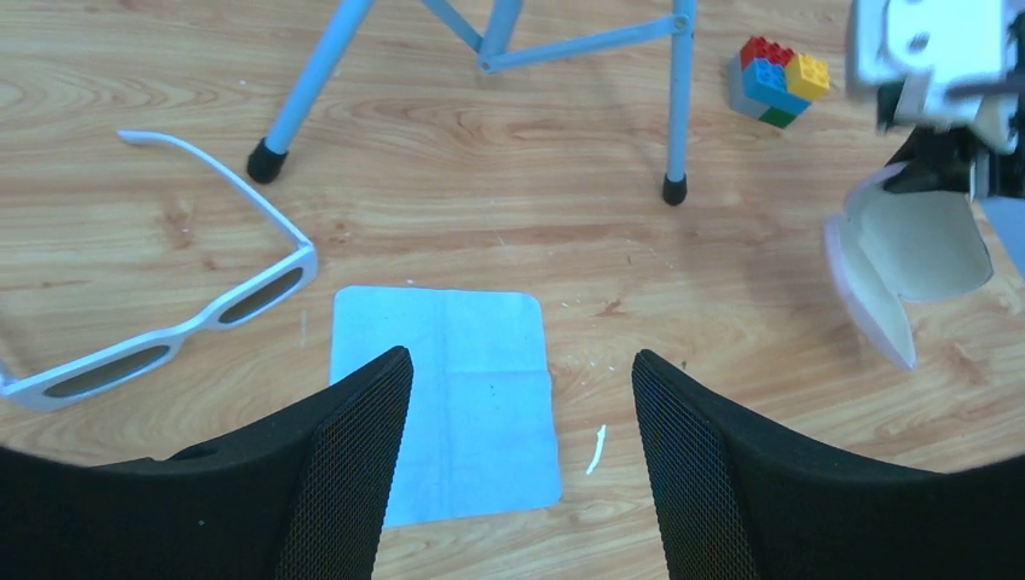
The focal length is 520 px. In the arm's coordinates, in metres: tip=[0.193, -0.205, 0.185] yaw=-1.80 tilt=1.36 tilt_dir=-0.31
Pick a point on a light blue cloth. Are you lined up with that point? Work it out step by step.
Light blue cloth: pixel (479, 452)
Where the gripper would land if lowered vertically: (423, 458)
Error right in the image ~ 0.033 m
Error up in the image ~ 0.006 m
Image right, in the arm's axes = (cos(yaw), sin(yaw)) = (cos(-1.80), sin(-1.80)) = (-0.227, -0.974)
Image up, in the arm's axes = (-sin(yaw), cos(yaw)) = (0.974, -0.227)
Move = error right * image right + error up * image up = 0.033 * (-0.227, -0.974) + 0.006 * (0.974, -0.227) = (-0.002, -0.034) m
Target = tip + move = (0.193, -0.205) + (-0.002, -0.034) = (0.191, -0.239) m
Length of the move = sqrt((-0.002)**2 + (-0.034)**2) = 0.034 m
Lined up (within 0.02 m)? 0.034 >= 0.02, so no
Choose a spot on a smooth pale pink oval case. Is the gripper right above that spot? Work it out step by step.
Smooth pale pink oval case: pixel (905, 247)
Where the gripper would land if lowered vertically: (423, 458)
Error right in the image ~ 0.301 m
Error up in the image ~ 0.144 m
Image right, in the arm's axes = (cos(yaw), sin(yaw)) = (cos(-1.80), sin(-1.80)) = (-0.227, -0.974)
Image up, in the arm's axes = (-sin(yaw), cos(yaw)) = (0.974, -0.227)
Move = error right * image right + error up * image up = 0.301 * (-0.227, -0.974) + 0.144 * (0.974, -0.227) = (0.072, -0.326) m
Target = tip + move = (0.193, -0.205) + (0.072, -0.326) = (0.265, -0.531) m
Length of the move = sqrt(0.072**2 + (-0.326)**2) = 0.334 m
Lined up (within 0.02 m)? 0.334 >= 0.02, so no
